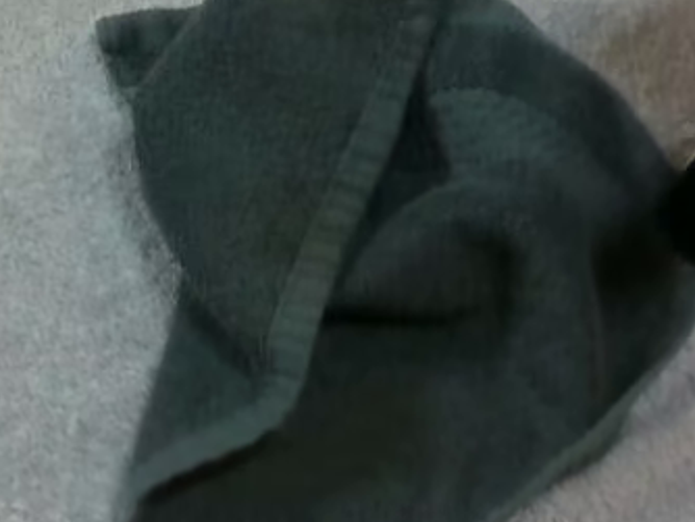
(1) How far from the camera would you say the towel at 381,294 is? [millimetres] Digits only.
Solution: 412
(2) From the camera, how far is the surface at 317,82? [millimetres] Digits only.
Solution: 432
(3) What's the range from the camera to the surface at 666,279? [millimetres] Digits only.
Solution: 439
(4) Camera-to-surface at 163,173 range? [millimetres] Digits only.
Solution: 426
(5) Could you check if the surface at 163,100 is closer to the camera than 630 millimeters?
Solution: yes
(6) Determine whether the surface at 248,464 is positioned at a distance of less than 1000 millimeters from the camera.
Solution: yes
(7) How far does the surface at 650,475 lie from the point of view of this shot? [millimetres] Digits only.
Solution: 407
